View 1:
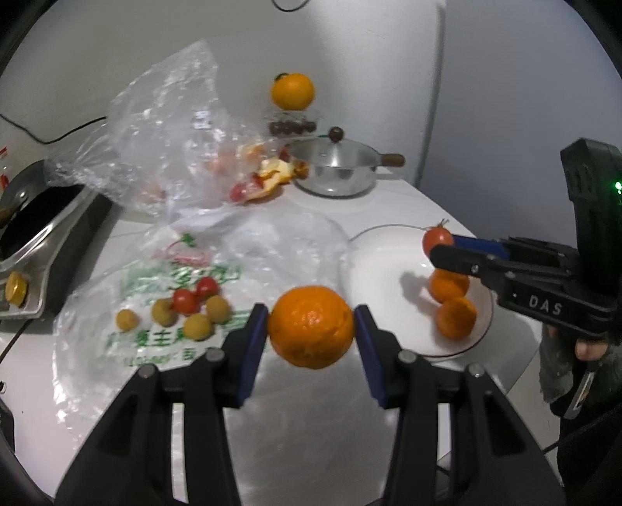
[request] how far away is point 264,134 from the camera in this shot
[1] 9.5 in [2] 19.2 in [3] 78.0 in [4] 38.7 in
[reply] [2]
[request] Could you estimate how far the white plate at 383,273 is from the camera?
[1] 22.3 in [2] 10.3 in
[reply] [2]
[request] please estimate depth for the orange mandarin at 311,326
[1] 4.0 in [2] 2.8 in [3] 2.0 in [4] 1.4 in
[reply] [1]
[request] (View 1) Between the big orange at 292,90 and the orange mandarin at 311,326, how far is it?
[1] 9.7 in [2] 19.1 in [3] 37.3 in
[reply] [2]
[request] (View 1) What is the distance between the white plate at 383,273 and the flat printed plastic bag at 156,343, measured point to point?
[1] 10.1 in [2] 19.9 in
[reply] [1]
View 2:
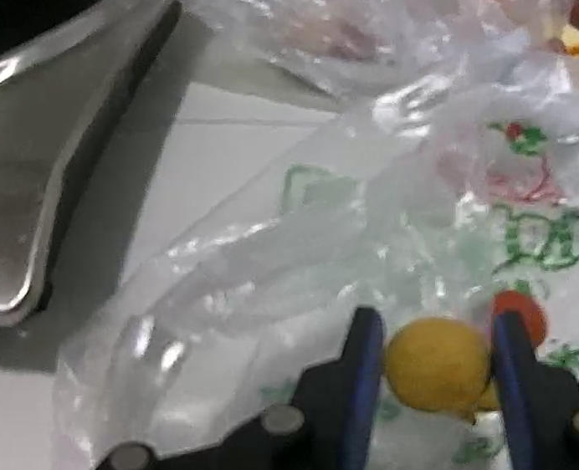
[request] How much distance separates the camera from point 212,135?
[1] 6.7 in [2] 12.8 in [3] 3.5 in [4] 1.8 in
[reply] [2]
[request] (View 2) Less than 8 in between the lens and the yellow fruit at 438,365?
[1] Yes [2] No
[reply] [1]
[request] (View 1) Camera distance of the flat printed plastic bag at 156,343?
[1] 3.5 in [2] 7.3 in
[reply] [2]
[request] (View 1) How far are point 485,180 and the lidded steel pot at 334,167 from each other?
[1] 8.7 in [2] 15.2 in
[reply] [2]
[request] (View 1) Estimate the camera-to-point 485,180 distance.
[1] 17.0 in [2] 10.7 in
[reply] [1]
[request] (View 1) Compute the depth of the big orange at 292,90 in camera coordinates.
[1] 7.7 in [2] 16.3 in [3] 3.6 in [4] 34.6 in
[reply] [2]
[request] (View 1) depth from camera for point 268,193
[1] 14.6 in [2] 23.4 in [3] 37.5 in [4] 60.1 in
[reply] [1]
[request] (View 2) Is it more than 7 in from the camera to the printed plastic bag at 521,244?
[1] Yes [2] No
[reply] [1]
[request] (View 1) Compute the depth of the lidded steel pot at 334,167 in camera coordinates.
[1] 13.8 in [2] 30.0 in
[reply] [1]
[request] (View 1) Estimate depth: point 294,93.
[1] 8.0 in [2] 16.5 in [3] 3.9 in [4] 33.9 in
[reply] [2]
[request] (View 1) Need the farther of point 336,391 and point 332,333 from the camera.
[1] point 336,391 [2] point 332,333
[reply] [1]
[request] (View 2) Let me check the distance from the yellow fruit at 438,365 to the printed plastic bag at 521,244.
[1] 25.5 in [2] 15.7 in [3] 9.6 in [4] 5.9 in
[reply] [4]
